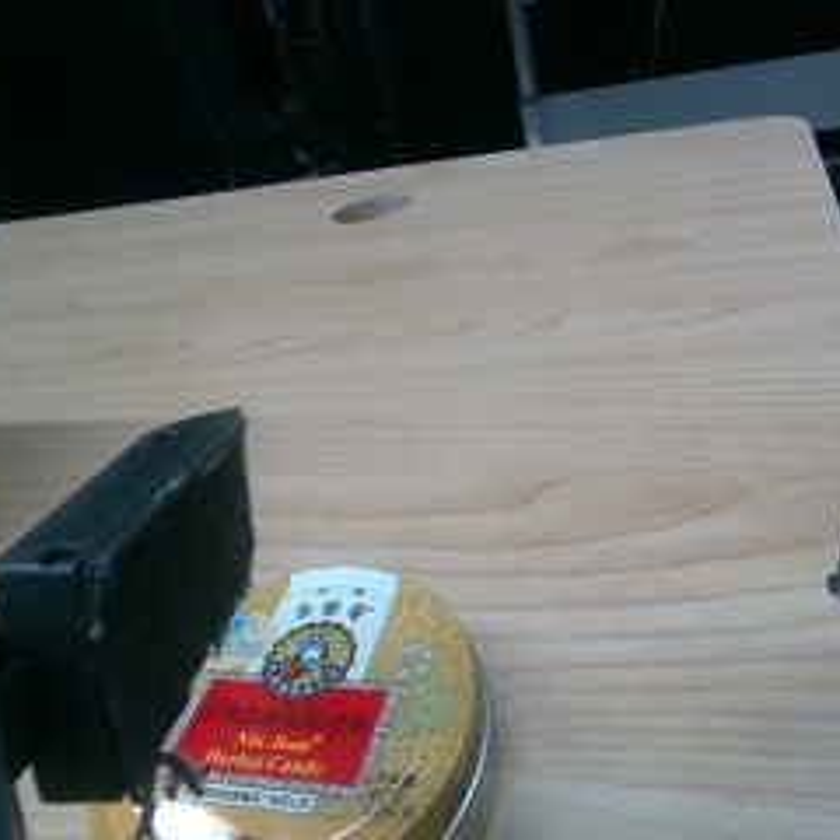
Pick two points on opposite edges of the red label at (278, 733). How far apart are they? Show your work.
Physical size ~ 1.4 cm
Endpoints: (274, 782), (282, 702)
Size in the image = sqrt((282 - 274)**2 + (782 - 702)**2) = 80 px
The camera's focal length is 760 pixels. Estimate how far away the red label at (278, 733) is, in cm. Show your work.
Depth = focal length * physical size / size in the image = 760 * 1.4 / 80 = 13.3 cm
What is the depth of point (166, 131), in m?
1.750
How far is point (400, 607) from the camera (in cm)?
15.2
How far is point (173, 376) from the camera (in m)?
0.322
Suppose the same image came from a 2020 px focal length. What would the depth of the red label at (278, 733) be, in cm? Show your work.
Depth = focal length * physical size / size in the image = 2020 * 1.4 / 80 = 35.4 cm
